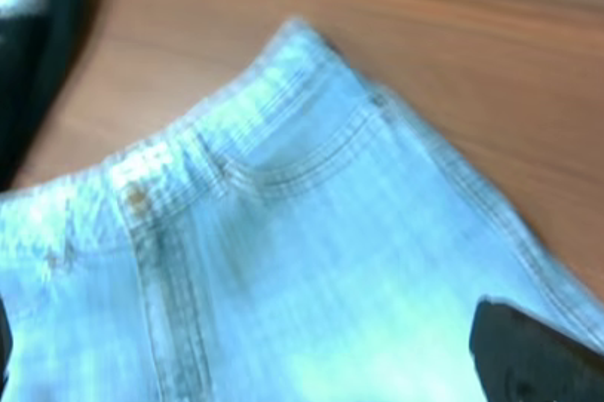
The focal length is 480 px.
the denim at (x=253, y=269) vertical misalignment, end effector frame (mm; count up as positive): -132
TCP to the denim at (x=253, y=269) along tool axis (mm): 178
